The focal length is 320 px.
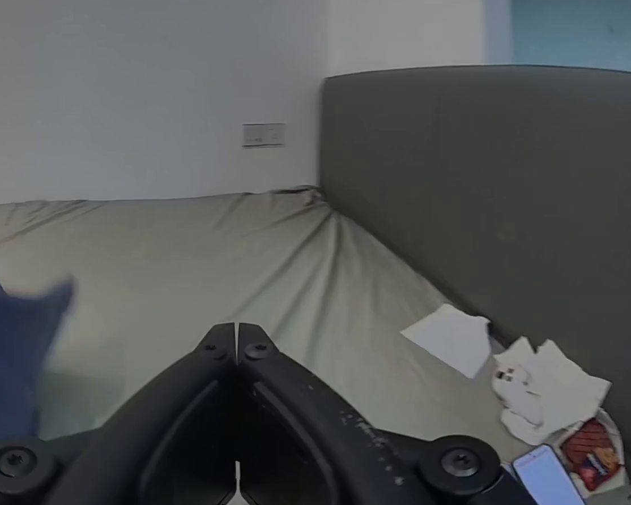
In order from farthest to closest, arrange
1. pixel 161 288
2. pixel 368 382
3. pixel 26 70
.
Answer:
pixel 26 70
pixel 161 288
pixel 368 382

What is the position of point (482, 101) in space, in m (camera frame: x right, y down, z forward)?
(0.334, -0.263, 0.522)

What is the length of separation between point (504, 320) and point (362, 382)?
0.295m

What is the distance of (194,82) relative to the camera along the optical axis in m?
1.061

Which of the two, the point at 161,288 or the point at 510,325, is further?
the point at 161,288

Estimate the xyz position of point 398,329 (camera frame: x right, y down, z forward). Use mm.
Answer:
(167, 155, 631)

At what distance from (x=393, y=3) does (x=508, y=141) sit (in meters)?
0.605

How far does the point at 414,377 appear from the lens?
0.518 metres

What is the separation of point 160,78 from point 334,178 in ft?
2.604

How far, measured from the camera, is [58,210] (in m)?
0.966

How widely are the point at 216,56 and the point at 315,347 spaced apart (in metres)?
1.107

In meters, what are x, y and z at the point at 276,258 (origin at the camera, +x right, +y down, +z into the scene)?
(-0.103, 0.017, 0.852)

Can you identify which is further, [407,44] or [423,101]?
[407,44]

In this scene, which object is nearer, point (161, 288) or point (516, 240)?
point (516, 240)

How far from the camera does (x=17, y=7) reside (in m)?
0.605

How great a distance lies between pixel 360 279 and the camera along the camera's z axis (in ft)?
2.576

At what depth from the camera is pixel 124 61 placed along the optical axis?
0.916m

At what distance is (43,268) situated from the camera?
2.100ft

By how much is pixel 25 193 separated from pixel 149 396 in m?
1.520

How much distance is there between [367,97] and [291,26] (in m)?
0.552

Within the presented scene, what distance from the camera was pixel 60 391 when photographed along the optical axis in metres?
0.372

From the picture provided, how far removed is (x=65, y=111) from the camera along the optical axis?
0.907 m

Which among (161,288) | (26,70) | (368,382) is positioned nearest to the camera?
(368,382)
